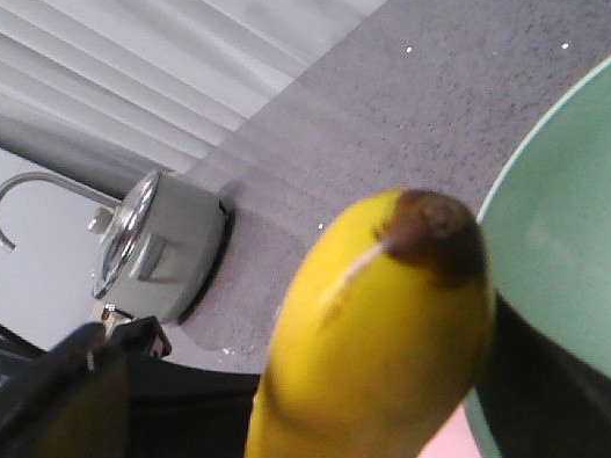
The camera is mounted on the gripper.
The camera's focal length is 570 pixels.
Q: In this picture, how far from the camera is the point at (x=305, y=121)?
A: 33 inches.
Q: is the camera less than 50 inches away from the point at (x=467, y=57)
Write 1 for yes and 0 for no.
A: 1
Q: please estimate depth for the point at (x=601, y=415)
A: 3 inches.
Q: How far is the point at (x=351, y=334) from me, looking through this camera?
A: 4 inches.
